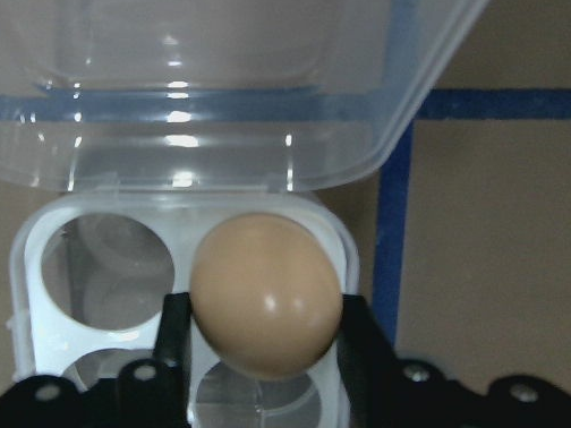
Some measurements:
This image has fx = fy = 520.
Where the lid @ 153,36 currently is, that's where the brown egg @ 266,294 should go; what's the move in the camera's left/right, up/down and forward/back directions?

3.3 centimetres to the left / 7.4 centimetres up / 4.4 centimetres forward

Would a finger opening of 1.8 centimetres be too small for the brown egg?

yes

